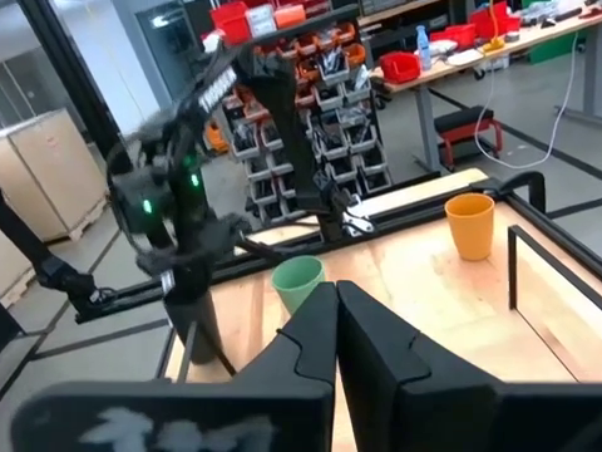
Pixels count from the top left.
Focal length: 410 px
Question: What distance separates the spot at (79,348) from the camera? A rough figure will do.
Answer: 2.4 metres

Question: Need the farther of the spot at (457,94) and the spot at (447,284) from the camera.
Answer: The spot at (457,94)

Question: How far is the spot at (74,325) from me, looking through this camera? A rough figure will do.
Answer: 2.6 metres

